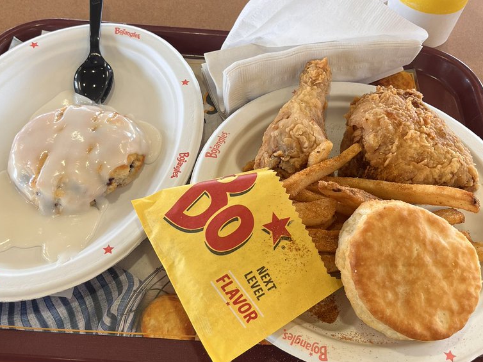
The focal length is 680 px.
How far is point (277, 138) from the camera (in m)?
0.469
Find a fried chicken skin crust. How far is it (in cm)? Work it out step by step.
Pixel: (405, 141)
Edge pixels: (346, 115), (477, 177)
Size in pixels = sqrt((477 - 346)^2 + (177 - 115)^2) = 145 px
Actual size: about 9.9 cm
Distance from the camera = focal length * actual size / size in pixels = 680 * 9.9 / 145 = 46.4 cm
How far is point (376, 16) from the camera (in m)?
0.526
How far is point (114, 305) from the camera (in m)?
0.448
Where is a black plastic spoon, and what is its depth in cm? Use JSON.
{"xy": [94, 63], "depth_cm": 56.0}
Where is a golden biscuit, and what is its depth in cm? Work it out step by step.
Pixel: (407, 271)
Edge pixels: (349, 219), (466, 321)
Size in pixels = sqrt((466 - 349)^2 + (321 - 219)^2) = 155 px
Actual size: about 9.3 cm
Distance from the camera = focal length * actual size / size in pixels = 680 * 9.3 / 155 = 40.8 cm
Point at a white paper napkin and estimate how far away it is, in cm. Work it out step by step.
Pixel: (307, 35)
Edge pixels: (205, 58), (420, 27)
Size in pixels = sqrt((420 - 205)^2 + (58 - 27)^2) = 217 px
Actual size: about 16.9 cm
Distance from the camera = focal length * actual size / size in pixels = 680 * 16.9 / 217 = 53.0 cm
